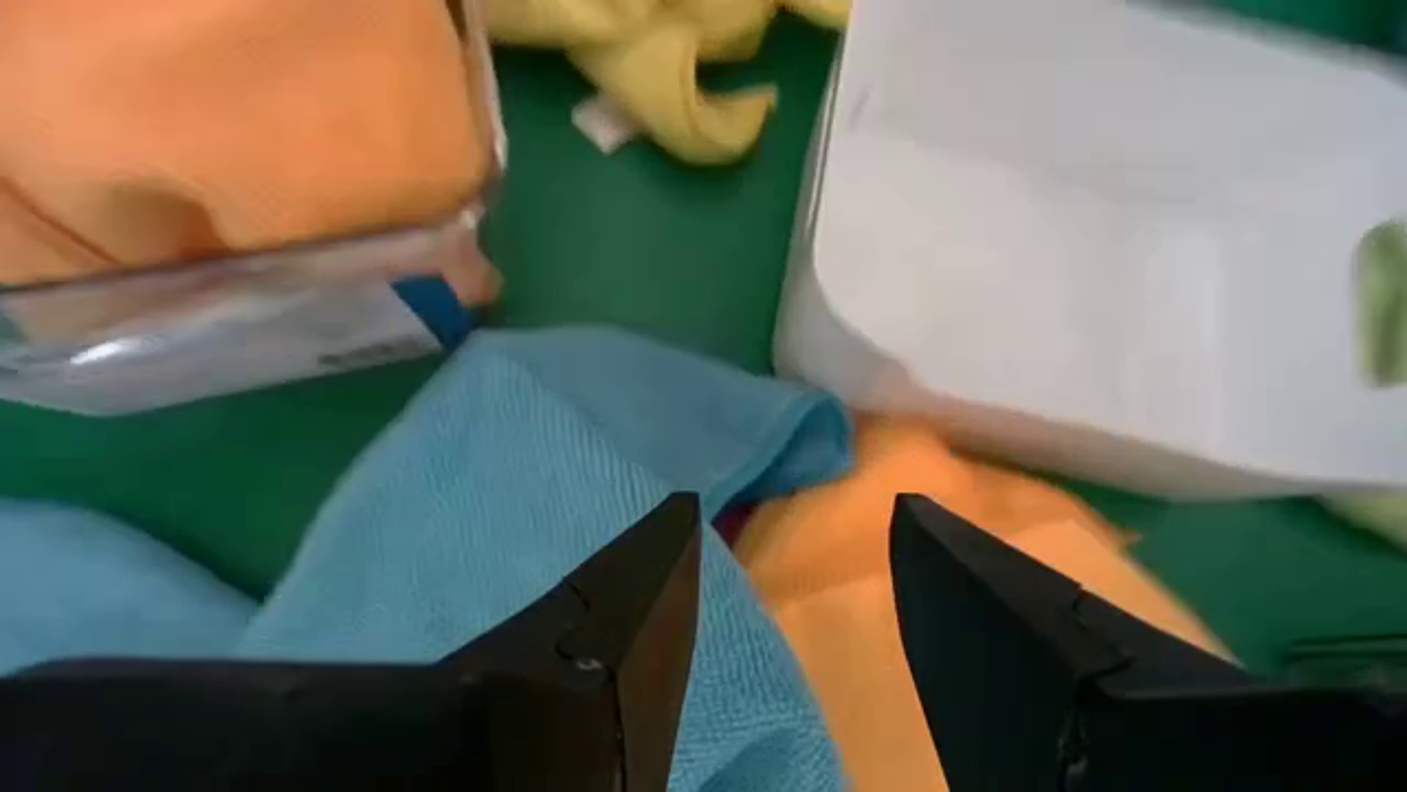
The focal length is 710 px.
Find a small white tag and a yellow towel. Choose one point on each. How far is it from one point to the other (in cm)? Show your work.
Small white tag: at (603, 122), depth ≈ 26.8 cm
Yellow towel: at (638, 42), depth ≈ 24.5 cm
Difference in the image plane ≈ 2.4 cm
Depth difference = 26.8 - 24.5 = 2.3 cm
Total distance = sqrt(difference in the image plane^2 + depth difference^2) = sqrt(2.4^2 + 2.3^2) = 3.3 cm
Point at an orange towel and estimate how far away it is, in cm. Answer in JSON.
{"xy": [814, 542], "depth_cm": 20.3}
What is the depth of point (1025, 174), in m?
0.285
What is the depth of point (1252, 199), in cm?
27.2
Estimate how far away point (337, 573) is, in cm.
16.5
